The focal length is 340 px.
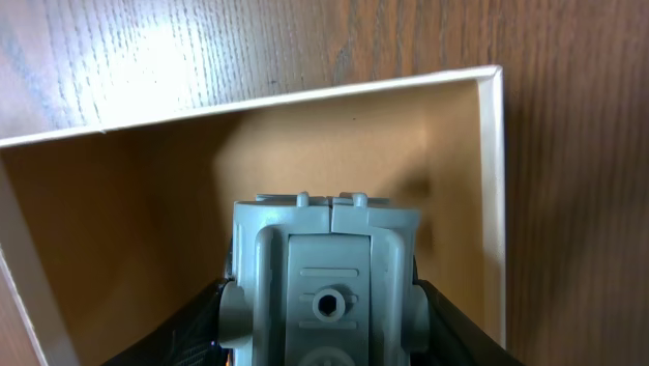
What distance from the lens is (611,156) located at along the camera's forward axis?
7.74 inches

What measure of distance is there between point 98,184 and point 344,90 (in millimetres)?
151

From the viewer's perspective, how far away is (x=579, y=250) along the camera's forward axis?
8.40 inches

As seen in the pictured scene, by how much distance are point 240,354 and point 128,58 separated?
0.651ft

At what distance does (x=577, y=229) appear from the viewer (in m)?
0.210

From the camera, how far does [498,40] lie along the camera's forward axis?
7.28 inches

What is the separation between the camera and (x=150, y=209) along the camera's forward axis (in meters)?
0.222

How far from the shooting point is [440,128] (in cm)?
18.9

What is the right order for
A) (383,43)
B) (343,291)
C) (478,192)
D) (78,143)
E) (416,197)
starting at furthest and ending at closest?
(416,197) > (383,43) > (78,143) > (478,192) > (343,291)

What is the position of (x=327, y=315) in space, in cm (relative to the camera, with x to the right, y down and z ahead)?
(0.1, 2.9, 7.3)

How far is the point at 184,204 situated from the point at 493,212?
0.186 meters

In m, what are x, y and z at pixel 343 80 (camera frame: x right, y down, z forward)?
(0.011, -0.060, 0.196)

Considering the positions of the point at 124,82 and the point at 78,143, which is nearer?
the point at 78,143

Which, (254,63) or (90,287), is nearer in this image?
(90,287)

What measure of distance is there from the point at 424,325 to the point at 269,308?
35 millimetres

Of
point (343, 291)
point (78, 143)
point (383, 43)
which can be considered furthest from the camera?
point (383, 43)

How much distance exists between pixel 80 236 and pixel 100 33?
12.3cm

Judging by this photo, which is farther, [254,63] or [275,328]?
[254,63]

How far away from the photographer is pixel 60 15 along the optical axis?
0.199m

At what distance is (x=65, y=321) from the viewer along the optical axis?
0.154 m

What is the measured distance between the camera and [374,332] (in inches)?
2.92

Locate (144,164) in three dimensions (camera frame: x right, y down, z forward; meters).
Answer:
(-0.116, -0.012, 0.214)

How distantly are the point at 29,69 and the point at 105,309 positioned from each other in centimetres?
16.0
